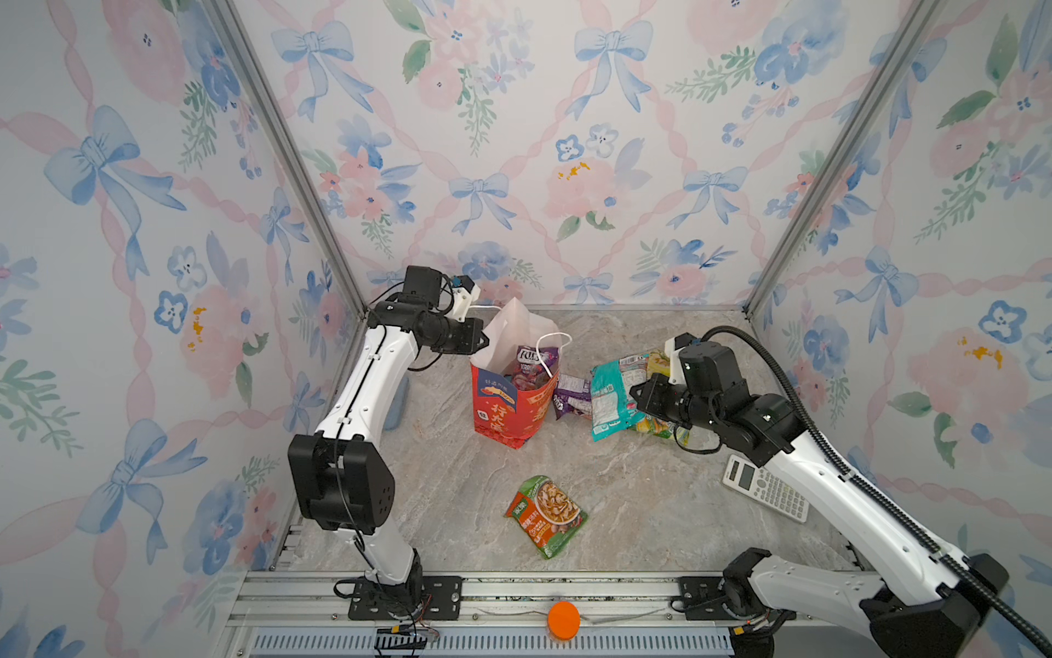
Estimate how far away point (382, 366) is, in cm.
53.1
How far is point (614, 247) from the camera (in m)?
1.116
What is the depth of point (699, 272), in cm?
117.6
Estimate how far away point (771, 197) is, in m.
1.003
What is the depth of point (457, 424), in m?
0.988
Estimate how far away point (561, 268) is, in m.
1.170
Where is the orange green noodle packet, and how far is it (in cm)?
(551, 518), 83.9 cm
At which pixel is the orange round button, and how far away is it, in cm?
(564, 617), 65.9 cm
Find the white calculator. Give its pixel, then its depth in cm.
(732, 475), 89.2 cm
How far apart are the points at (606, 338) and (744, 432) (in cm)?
68.1
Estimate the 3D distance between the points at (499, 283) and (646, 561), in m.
0.797
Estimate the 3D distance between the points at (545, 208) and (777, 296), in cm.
70.4
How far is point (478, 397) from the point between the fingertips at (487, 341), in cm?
11.6
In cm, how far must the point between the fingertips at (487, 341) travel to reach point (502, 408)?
14.2
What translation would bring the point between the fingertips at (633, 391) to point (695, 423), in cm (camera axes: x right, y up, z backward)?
5.3, -3.2, 15.3
